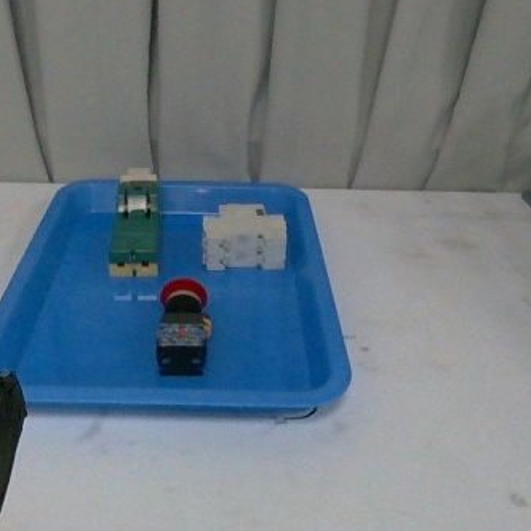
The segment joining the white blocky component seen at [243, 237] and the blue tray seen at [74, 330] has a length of 173 millimetres.
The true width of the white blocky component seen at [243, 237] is 75 millimetres.
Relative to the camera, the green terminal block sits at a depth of 621 millimetres.
